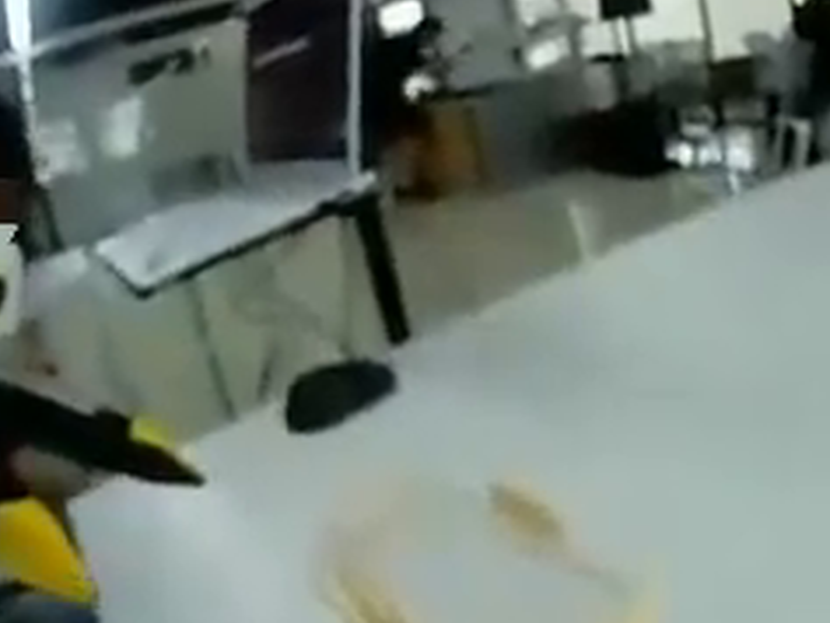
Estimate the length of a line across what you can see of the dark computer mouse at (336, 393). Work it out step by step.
Real size ≈ 9.7 cm
Endpoints: (285, 411), (395, 374)
Size in the image = √((395 − 285)² + (411 − 374)²) = 116 px
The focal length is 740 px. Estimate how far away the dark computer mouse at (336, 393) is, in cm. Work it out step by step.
Distance = focal length × real size ÷ size in the image = 740 × 9.7 ÷ 116 = 61.9 cm
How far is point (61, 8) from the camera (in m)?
4.162
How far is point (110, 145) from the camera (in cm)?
452.2
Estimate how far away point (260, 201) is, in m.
0.776
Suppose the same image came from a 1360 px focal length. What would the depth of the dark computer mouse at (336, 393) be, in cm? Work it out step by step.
Distance = focal length × real size ÷ size in the image = 1360 × 9.7 ÷ 116 = 113.7 cm
